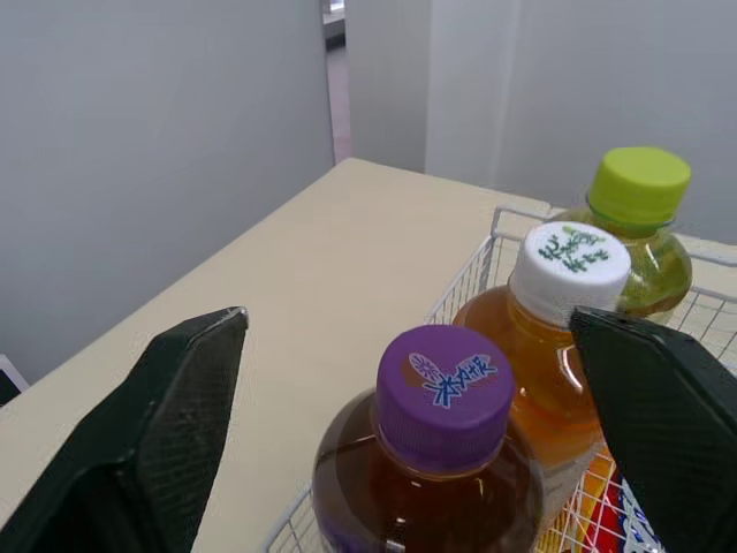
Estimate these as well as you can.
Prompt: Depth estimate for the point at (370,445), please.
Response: 11.0 cm

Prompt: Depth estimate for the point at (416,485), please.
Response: 9.7 cm

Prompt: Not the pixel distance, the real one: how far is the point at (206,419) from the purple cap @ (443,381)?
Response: 4.6 cm

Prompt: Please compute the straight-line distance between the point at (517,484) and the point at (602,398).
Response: 3.7 cm

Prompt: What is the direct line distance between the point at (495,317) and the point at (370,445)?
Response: 6.4 cm

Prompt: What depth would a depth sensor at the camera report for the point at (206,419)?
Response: 7.5 cm

